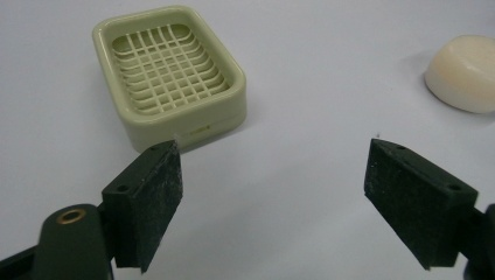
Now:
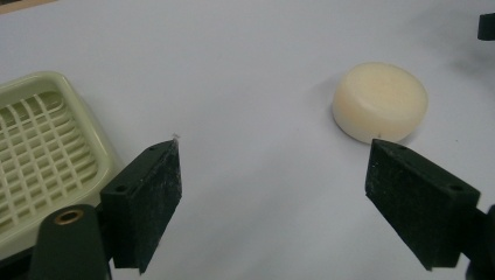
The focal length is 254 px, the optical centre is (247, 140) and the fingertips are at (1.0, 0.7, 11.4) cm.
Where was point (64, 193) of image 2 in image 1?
[198, 98]
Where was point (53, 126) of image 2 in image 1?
[182, 50]
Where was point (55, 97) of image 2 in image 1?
[181, 31]
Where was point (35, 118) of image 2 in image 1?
[167, 43]
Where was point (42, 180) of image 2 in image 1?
[179, 87]
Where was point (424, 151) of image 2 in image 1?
out of view
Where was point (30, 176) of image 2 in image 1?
[170, 83]
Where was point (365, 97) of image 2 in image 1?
[470, 60]
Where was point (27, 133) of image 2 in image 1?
[163, 52]
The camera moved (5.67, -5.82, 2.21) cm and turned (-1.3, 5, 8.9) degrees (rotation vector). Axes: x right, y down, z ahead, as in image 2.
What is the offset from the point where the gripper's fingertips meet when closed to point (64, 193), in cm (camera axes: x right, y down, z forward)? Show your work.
Match in image 1: (198, 98)
Lens distortion: small
Corrected for the turn = (198, 98) rotated by (1.3, -5, -8.9) degrees = (168, 101)
Parallax in x = 168 - 64 = 104 px
Pixels from centre = 168 - 247 = -79 px
Depth = (focal length * move right - pixels from centre * move ahead) / parallax = (254 * 5.67 - (-79) * 2.21) / 104 = (1440.18 - (-174.59)) / 104 = 1614.77 / 104 = 15.5 cm
Right of the camera ~ -11.3 cm
Down from the camera ~ 3.3 cm
Offset = (right, down, depth) - fingertips = (-11.3, 3.3, 15.5) - (1.0, 0.7, 11.4) = (-12.3, 2.6, 4.1) cm
Is that point where the fingertips would close? no
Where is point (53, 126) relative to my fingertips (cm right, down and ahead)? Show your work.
Match in image 1: (182, 50)
Lens distortion: small
Corrected for the turn = (182, 50) rotated by (1.3, -5, -8.9) degrees = (143, 54)
Parallax in x = 143 - 53 = 90 px
Pixels from centre = 143 - 247 = -104 px
Depth = (focal length * move right - pixels from centre * move ahead) / parallax = (254 * 5.67 - (-104) * 2.21) / 90 = (1440.18 - (-229.84)) / 90 = 1670.02 / 90 = 18.6 cm
Right of the camera ~ -14.4 cm
Down from the camera ~ -1.0 cm
Offset = (right, down, depth) - fingertips = (-14.4, -1.0, 18.6) - (1.0, 0.7, 11.4) = (-15.4, -1.7, 7.2) cm
Is that point where the fingertips would close? no
